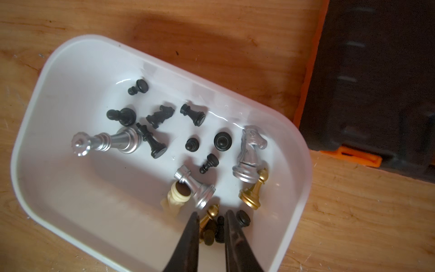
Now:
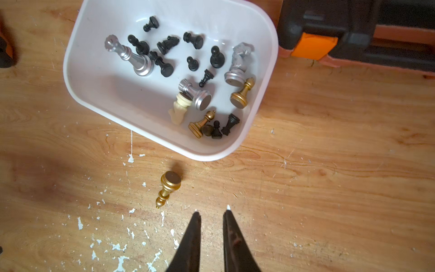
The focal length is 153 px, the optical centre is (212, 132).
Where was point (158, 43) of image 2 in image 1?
[148, 117]
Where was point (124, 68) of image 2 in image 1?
hidden
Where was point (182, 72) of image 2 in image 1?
[177, 149]
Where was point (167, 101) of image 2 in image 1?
[159, 185]
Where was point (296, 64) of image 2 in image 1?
[317, 153]
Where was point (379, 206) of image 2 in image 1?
out of view
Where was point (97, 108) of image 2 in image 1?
[62, 231]
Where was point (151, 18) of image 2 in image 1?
[138, 81]
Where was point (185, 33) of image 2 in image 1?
[183, 106]
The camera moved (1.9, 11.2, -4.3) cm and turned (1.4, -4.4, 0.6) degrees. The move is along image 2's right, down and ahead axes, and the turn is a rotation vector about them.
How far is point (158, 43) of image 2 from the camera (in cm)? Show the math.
Match in image 1: (148, 117)
Lens distortion: small, but non-square pixels can throw off triangulation
Estimated depth ≈ 22.6 cm
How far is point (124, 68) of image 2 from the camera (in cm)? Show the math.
Match in image 1: hidden, so can't triangulate
Estimated depth ≈ 25.2 cm
